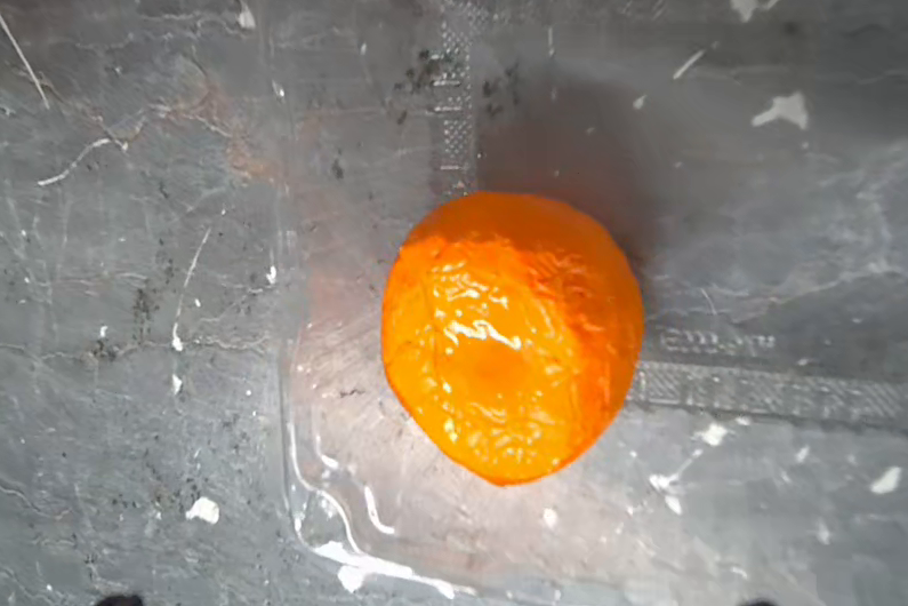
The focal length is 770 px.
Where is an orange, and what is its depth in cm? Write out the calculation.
Location: (513, 318)
Edges: (426, 220), (599, 437)
Apparent size = sqrt((599 - 426)^2 + (437 - 220)^2) = 278 px
Actual size ≈ 5.4 cm
Distance = focal length * actual size / apparent size = 770 * 5.4 / 278 = 15.0 cm
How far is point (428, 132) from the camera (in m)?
0.196
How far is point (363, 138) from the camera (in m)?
0.202
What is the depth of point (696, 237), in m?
0.178
